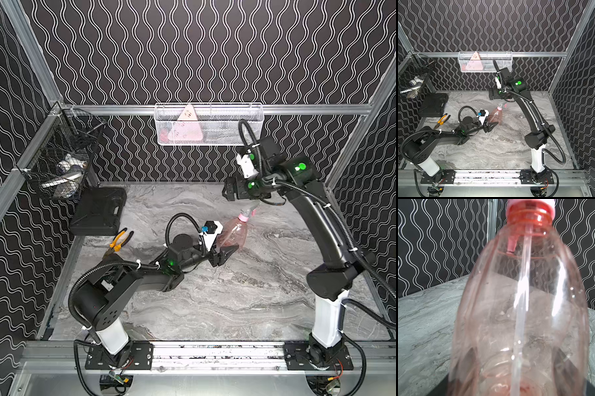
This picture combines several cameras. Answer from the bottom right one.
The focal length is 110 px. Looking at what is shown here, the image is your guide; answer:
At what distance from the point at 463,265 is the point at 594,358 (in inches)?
24.29

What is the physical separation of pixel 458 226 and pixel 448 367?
19.10 inches

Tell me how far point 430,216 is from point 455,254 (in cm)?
14.9

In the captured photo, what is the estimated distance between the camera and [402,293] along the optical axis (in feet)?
1.432

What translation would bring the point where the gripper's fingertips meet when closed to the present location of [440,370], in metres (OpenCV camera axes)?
(-0.126, 0.091, 0.157)

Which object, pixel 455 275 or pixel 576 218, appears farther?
pixel 455 275

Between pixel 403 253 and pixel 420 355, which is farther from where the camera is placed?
pixel 403 253

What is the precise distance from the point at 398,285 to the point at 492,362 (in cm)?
46.8

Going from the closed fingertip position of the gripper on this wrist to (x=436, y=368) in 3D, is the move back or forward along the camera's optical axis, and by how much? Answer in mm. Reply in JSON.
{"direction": "forward", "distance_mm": 161}

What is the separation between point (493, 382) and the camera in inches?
2.43

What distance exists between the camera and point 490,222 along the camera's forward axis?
2.005 ft

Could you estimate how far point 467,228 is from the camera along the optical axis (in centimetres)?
52.9

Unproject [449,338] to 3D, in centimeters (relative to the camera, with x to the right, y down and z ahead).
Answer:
(-11.5, 9.6, 31.1)

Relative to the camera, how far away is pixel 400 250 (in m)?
0.391

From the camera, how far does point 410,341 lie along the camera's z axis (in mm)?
303

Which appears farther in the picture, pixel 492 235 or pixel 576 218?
pixel 492 235

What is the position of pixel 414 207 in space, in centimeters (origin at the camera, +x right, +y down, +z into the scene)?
(-24.4, -25.9, 37.3)

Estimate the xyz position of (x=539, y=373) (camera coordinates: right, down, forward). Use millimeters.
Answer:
(28, 46, 70)

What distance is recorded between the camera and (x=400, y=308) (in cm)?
38.7

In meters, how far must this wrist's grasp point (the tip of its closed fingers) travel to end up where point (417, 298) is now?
0.430

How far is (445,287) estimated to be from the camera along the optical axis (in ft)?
1.610

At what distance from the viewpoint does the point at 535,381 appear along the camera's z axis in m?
0.057

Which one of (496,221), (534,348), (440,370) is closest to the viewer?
(534,348)

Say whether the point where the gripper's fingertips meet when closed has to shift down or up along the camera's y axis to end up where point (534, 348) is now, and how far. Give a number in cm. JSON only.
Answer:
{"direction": "down", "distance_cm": 2.2}

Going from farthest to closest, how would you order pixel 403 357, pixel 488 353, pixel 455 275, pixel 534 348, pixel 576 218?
pixel 455 275, pixel 576 218, pixel 403 357, pixel 534 348, pixel 488 353

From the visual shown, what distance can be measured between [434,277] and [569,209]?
0.616 m

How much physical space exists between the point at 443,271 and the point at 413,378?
371 millimetres
